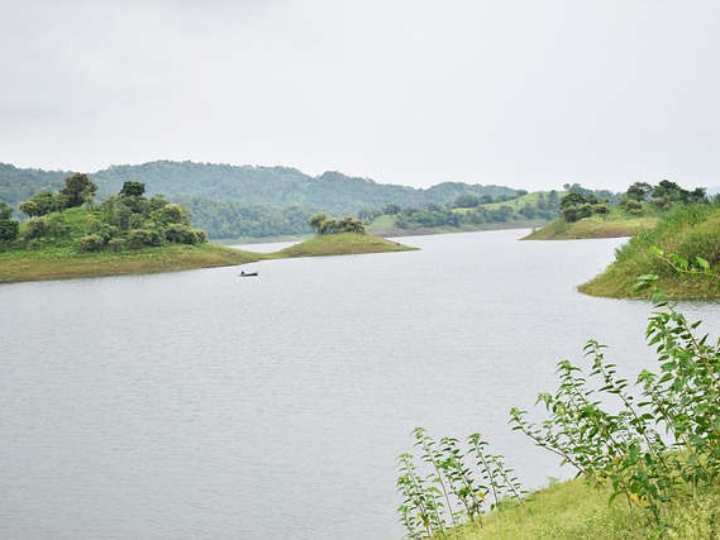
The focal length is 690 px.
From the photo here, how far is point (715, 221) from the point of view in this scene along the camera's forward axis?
53.6 metres

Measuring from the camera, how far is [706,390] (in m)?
7.30

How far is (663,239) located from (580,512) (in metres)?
48.1

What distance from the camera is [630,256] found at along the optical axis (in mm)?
56977

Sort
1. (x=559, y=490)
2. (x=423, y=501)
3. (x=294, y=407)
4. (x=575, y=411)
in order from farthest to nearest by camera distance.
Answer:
(x=294, y=407)
(x=559, y=490)
(x=423, y=501)
(x=575, y=411)

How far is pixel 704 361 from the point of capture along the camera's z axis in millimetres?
6979

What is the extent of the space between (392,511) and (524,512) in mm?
3908

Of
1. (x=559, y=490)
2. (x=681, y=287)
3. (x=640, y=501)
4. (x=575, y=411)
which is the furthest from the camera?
(x=681, y=287)

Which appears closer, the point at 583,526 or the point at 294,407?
the point at 583,526

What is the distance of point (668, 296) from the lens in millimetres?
7459

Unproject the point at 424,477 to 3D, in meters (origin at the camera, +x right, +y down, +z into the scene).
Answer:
(1.77, 5.70, 18.83)

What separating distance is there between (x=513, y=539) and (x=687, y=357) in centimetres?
508

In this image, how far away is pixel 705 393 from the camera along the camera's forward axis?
7517 millimetres

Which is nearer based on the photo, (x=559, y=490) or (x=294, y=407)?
(x=559, y=490)

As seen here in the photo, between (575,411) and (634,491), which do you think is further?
(575,411)

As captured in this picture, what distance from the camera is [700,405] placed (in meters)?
7.40

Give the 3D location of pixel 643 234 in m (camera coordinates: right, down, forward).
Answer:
(24.19, -3.02, 58.17)

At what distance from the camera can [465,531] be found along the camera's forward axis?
509 inches

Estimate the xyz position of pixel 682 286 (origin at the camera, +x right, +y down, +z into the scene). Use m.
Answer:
(23.72, 1.21, 50.05)

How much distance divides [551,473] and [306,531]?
6.82m

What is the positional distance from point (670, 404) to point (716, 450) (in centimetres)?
91

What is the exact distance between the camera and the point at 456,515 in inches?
539

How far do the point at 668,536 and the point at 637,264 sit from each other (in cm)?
4967
